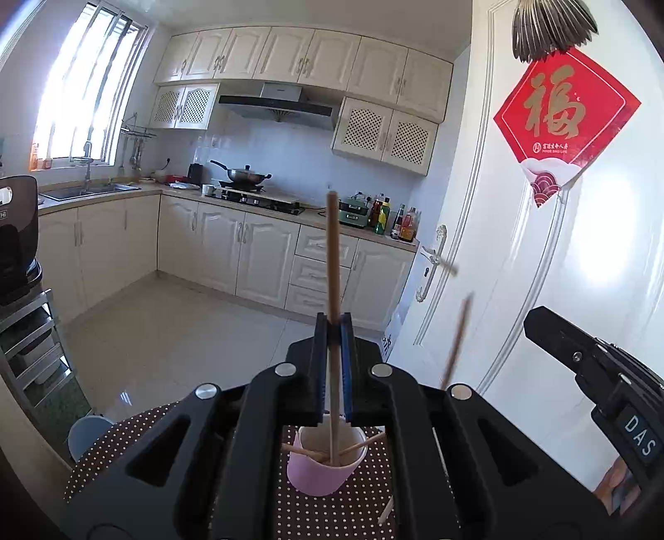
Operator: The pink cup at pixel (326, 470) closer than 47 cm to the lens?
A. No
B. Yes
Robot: B. Yes
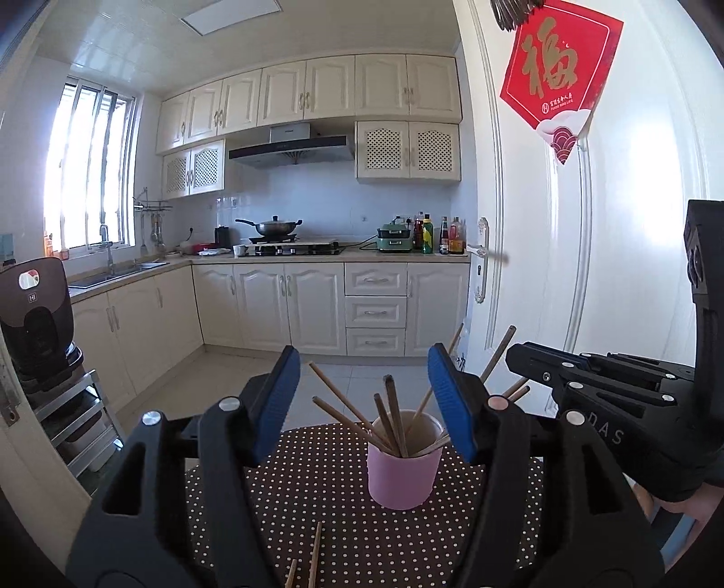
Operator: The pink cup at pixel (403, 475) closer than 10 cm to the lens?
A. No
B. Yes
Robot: A. No
